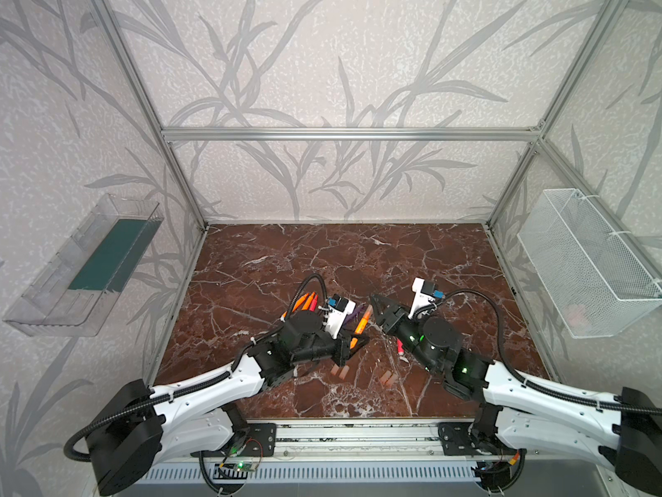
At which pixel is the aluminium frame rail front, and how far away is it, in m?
(296, 440), 0.761 m
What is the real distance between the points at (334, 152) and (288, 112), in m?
0.201
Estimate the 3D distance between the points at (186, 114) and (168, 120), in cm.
6.5
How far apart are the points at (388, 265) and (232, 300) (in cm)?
55.5
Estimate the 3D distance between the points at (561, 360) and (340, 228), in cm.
83.4
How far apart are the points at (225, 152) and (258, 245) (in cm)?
35.1
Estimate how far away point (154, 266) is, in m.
0.968
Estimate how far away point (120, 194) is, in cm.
81.8
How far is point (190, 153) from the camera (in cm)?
103.4
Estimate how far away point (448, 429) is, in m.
0.764
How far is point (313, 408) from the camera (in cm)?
80.1
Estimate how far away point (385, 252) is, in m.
1.151
